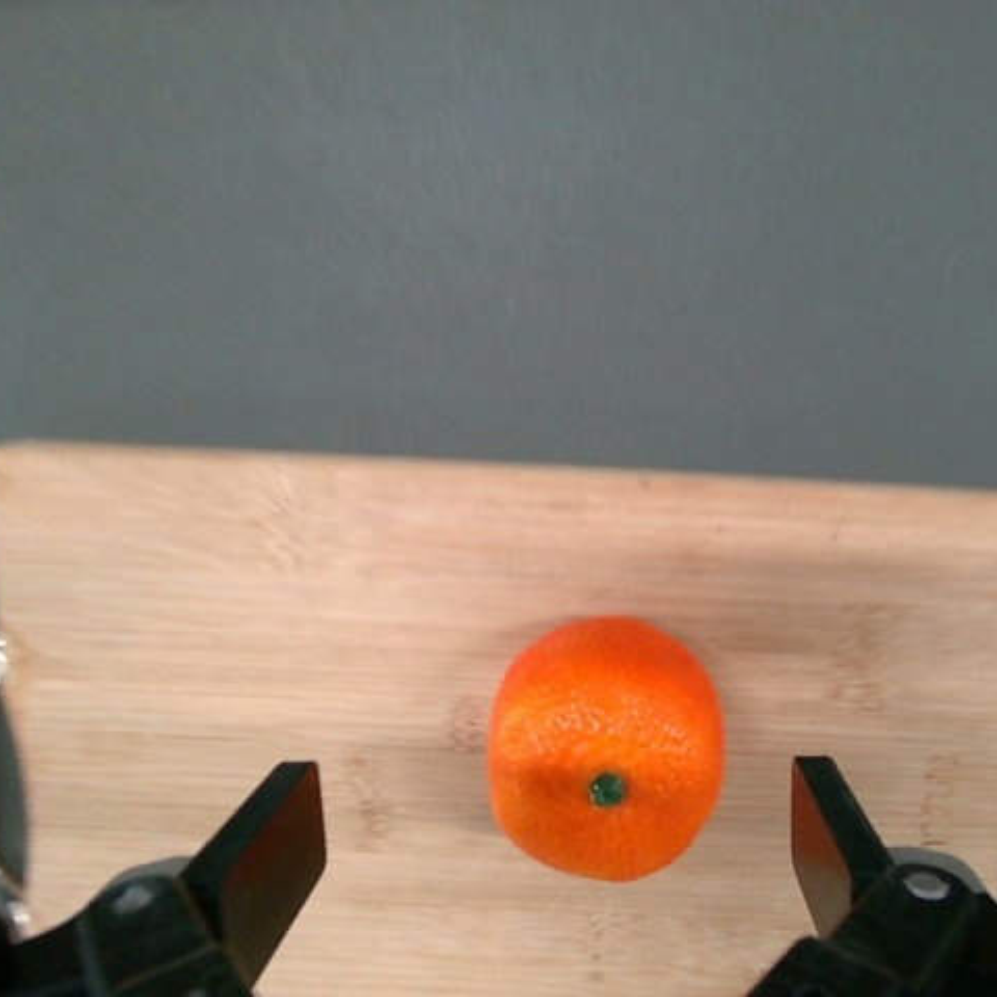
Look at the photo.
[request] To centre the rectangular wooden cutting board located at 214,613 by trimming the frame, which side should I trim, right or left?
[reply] right
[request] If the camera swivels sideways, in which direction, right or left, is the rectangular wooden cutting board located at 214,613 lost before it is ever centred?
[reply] right
